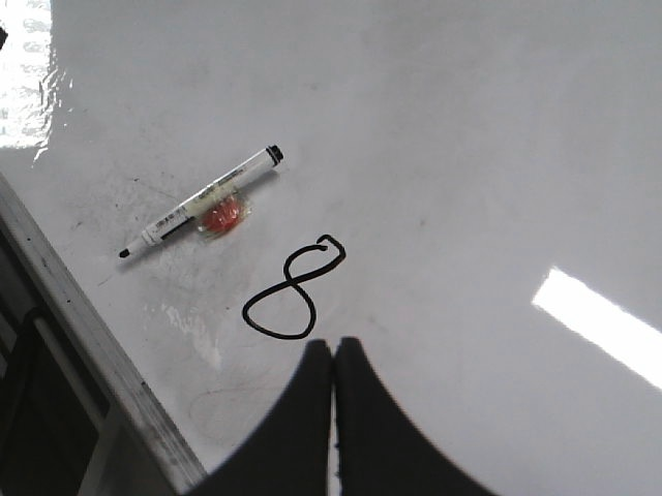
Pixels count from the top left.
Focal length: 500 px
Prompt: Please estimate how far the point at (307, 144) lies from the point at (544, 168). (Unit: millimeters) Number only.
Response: 178

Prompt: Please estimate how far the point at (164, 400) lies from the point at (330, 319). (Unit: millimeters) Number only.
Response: 117

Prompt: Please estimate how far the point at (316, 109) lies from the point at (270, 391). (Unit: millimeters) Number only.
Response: 230

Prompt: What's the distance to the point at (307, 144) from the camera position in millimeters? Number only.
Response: 407

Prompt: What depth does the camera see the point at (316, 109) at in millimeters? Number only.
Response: 422

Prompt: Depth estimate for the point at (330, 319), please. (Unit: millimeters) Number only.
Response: 333

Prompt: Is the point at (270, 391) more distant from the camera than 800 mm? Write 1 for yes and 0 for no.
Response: 0

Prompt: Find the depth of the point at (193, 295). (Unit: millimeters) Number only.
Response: 361

